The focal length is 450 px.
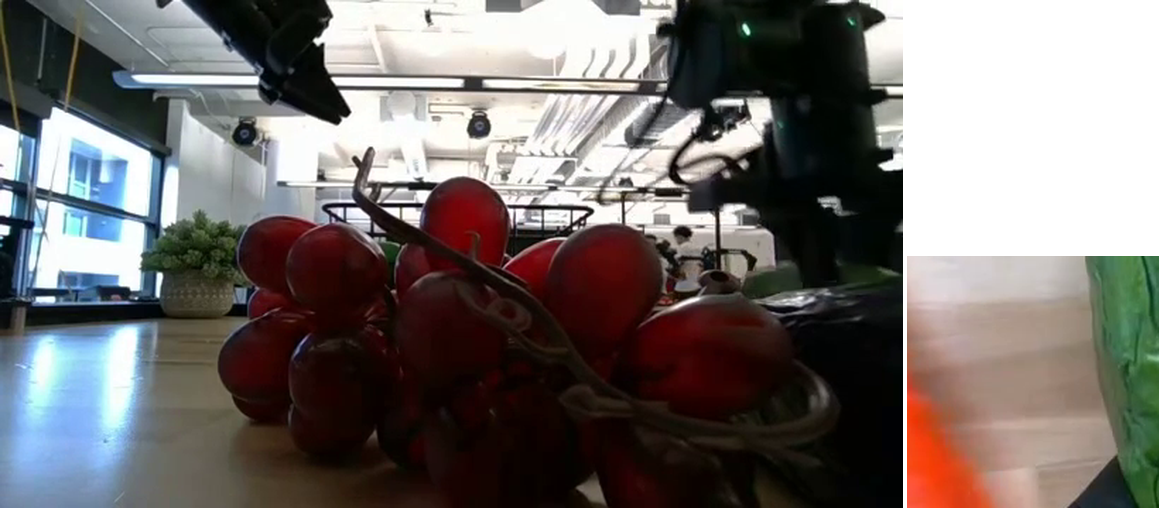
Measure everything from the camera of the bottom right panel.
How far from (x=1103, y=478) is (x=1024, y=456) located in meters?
0.068

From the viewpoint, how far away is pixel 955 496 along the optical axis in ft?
0.497

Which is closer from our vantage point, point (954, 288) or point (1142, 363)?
point (1142, 363)

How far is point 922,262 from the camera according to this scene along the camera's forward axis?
13.8 centimetres

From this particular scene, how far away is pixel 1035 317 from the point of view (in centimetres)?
13.7

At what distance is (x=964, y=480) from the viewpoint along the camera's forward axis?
15.3 centimetres

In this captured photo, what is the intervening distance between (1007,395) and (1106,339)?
0.077 m

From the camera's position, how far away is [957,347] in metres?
0.143

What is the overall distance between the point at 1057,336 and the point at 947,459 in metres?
0.052

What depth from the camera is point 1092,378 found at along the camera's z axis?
0.456 ft

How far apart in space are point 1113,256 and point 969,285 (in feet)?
0.255

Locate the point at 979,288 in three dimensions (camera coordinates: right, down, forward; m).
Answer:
(-0.014, -0.027, 0.137)

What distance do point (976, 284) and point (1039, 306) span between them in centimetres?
1.9

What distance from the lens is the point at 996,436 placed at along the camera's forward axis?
5.90 inches

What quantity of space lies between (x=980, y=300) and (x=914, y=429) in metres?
0.043

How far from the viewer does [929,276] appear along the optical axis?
138 mm

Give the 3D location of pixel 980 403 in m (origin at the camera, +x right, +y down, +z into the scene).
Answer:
(-0.015, 0.007, 0.147)

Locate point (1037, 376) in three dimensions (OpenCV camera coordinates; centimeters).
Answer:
(0.2, -0.2, 14.2)

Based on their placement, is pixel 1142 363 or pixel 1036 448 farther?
pixel 1036 448

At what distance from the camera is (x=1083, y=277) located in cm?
13.1
